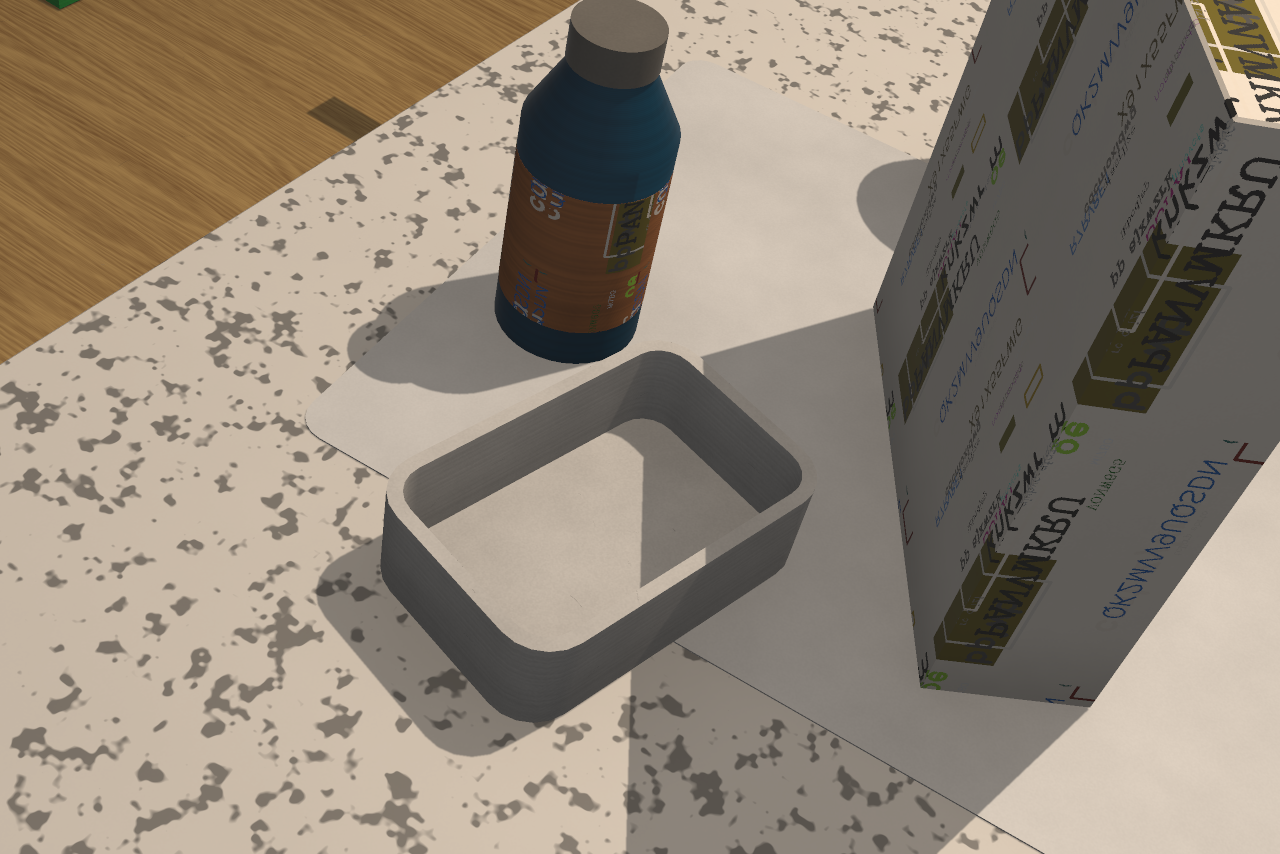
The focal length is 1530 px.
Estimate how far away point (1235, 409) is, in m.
0.370
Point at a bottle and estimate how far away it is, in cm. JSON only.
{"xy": [589, 188], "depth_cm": 47.3}
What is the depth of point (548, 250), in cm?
49.5
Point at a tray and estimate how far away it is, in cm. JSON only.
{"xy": [591, 525], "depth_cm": 47.8}
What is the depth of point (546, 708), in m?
0.426
